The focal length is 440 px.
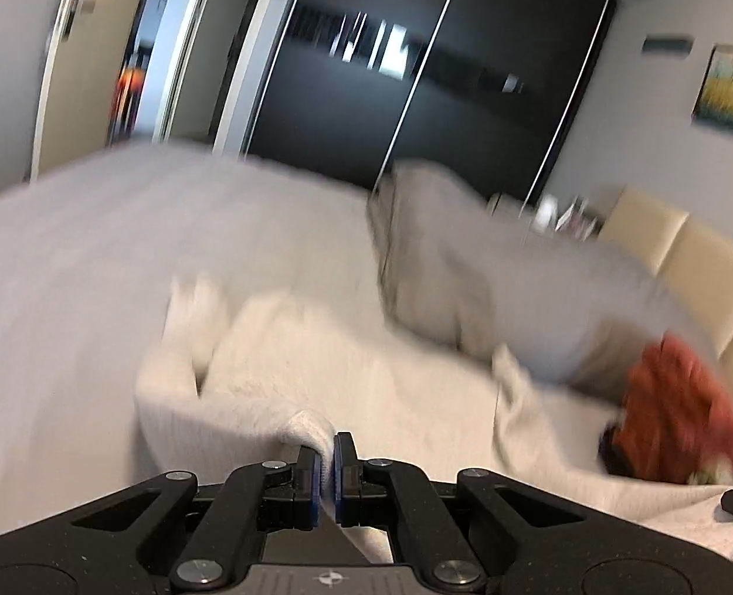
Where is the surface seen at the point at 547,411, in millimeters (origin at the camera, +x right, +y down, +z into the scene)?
(338, 201, 738)

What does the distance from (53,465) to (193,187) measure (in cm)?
90.1

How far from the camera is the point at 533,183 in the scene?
2.460m

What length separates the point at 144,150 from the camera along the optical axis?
1.242 metres

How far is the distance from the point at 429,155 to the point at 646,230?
1.302m

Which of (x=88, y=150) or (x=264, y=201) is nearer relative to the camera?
(x=264, y=201)

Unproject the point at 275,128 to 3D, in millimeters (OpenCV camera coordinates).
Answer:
(-489, -961, 2296)

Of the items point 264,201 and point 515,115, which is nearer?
point 264,201

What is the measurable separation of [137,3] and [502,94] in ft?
6.969

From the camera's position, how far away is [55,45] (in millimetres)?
1282

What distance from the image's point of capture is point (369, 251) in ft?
3.546

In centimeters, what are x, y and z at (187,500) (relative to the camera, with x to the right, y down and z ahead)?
(-3.8, 4.3, 8.1)

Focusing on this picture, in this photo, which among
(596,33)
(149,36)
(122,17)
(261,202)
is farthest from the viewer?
(149,36)

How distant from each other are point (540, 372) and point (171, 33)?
348.6cm

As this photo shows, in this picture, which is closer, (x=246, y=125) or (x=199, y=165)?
(x=199, y=165)

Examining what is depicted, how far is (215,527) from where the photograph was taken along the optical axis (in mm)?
68

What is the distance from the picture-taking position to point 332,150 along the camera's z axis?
2.371m

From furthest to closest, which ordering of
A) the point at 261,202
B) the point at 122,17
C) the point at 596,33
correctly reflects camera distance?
the point at 596,33 → the point at 122,17 → the point at 261,202

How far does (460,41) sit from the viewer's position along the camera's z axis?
209.0 cm

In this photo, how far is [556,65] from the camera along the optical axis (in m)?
2.127

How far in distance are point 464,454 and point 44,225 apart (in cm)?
81.5

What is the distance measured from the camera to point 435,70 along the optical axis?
2.176 m

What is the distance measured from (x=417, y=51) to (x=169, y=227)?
1.915 m
